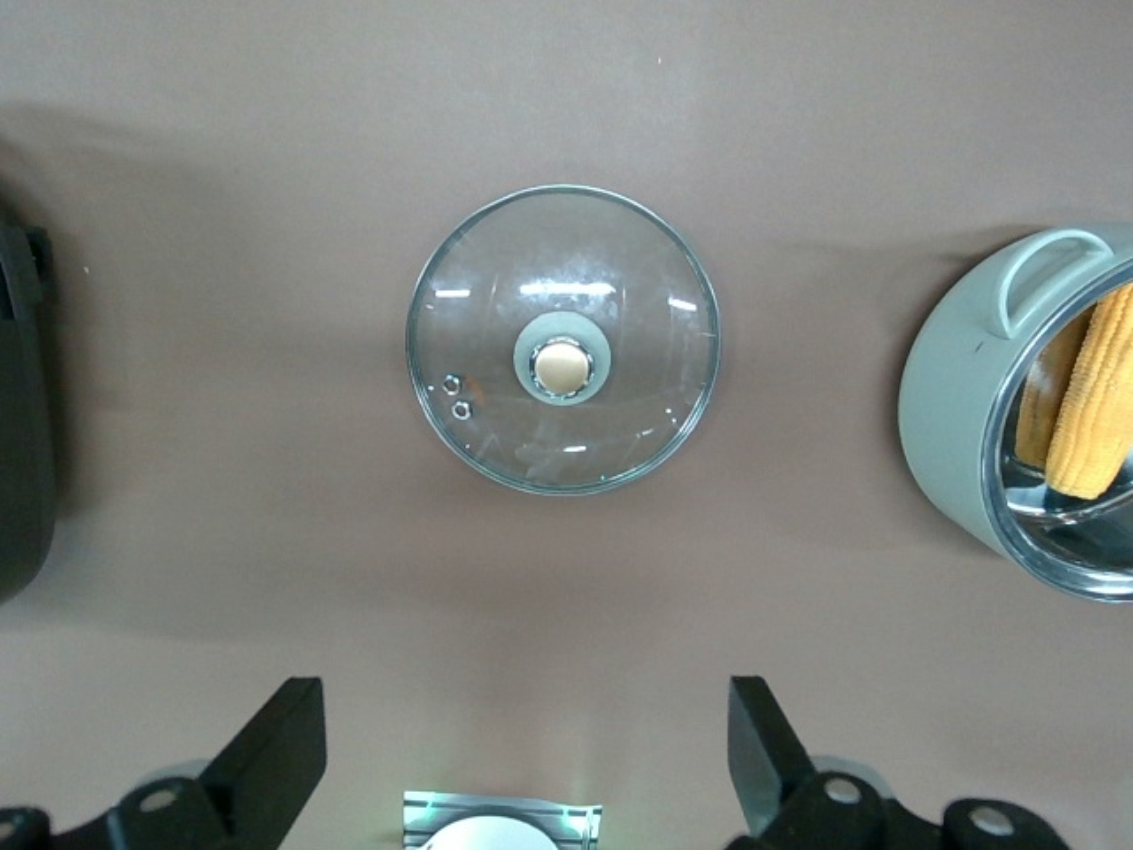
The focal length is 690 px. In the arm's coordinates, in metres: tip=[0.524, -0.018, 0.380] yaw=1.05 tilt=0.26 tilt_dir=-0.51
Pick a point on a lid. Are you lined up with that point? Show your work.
Lid: at (563, 328)
Spot straight below the gripper: (554, 361)
Gap right in the picture ≈ 0.007 m
Gap up in the picture ≈ 0.018 m
Picture right, in the arm's axes = (cos(yaw), sin(yaw)) = (cos(1.05), sin(1.05)) = (0.498, 0.867)
Picture up, in the arm's axes = (-sin(yaw), cos(yaw)) = (-0.867, 0.498)
Move = gap right × picture right + gap up × picture up = 0.007 × (0.498, 0.867) + 0.018 × (-0.867, 0.498) = (-0.012, 0.015) m
New position = tip + move = (0.524, -0.018) + (-0.012, 0.015) = (0.512, -0.003) m
Length of the move = √((-0.012)² + 0.015²) = 0.019 m
Lined up (within 0.02 m)? 0.019 < 0.02, so yes
